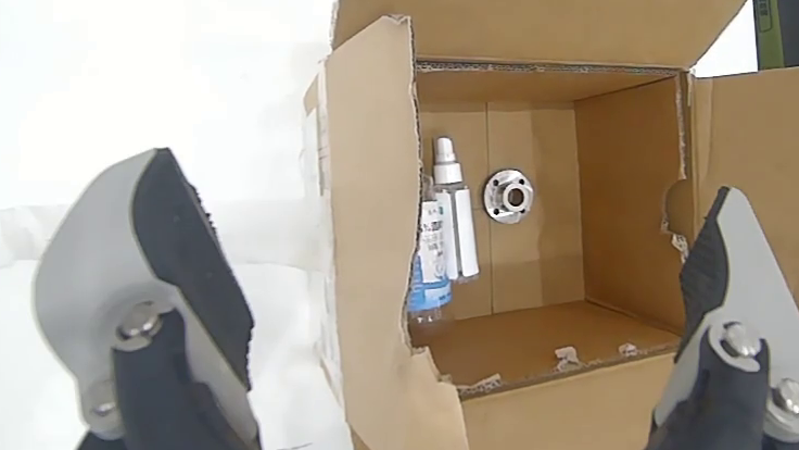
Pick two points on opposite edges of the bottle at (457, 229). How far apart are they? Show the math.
True size ≈ 13.7 cm
Edge pixels: (441, 137), (467, 280)
Apparent size = √((467 − 441)² + (280 − 137)²) = 145 px
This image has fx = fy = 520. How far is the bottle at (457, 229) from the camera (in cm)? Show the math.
Distance from the camera = focal length × true size / apparent size = 520 × 13.7 / 145 = 49.1 cm
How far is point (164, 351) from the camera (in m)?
0.075
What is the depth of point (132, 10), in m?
0.425
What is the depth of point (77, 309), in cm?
7.9
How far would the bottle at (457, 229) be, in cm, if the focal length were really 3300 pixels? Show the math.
Distance from the camera = focal length × true size / apparent size = 3300 × 13.7 / 145 = 311.8 cm
